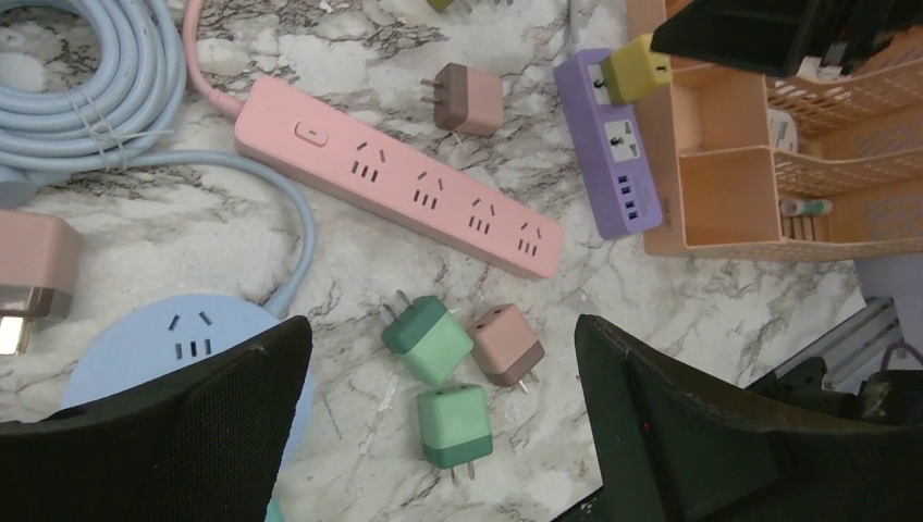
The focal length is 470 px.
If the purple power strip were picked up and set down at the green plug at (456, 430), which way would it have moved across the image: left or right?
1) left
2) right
1)
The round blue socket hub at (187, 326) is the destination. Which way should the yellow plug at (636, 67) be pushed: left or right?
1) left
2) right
1)
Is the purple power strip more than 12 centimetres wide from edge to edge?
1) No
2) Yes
1)
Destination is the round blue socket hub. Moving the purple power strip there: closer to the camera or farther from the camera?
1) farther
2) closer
2)
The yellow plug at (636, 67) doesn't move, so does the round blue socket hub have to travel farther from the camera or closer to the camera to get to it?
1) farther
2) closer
1)
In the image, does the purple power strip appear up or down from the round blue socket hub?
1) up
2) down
1)
